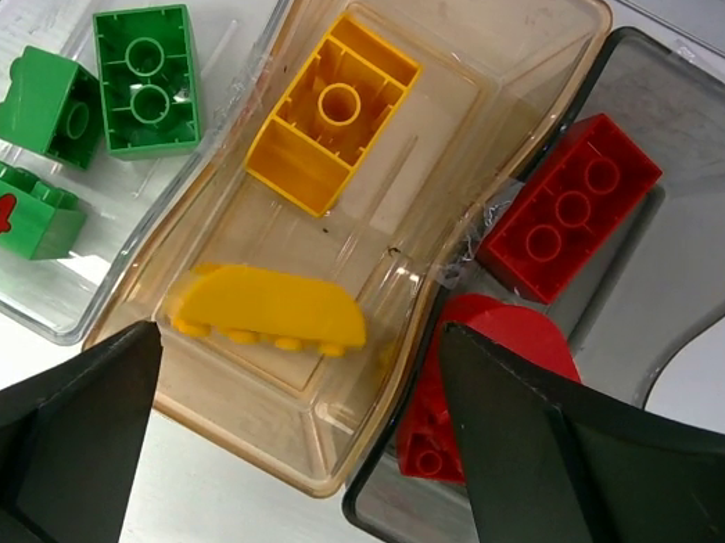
Does dragging the red brick at <569, 208> leftward take it away from the middle of the image? Answer: no
To bring the red brick at <569, 208> toward the yellow brick at <332, 114>, should the gripper drag it leftward in the image? Answer: yes
Starting at the middle of the photo, does the path to the dark grey container at <675, 273> head away from or towards the left border? Answer: away from
